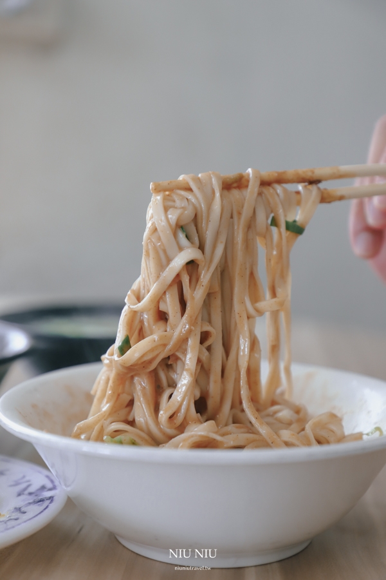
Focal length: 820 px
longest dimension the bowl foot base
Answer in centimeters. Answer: 8.2 cm
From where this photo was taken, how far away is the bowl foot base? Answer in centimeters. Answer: 35.9 cm
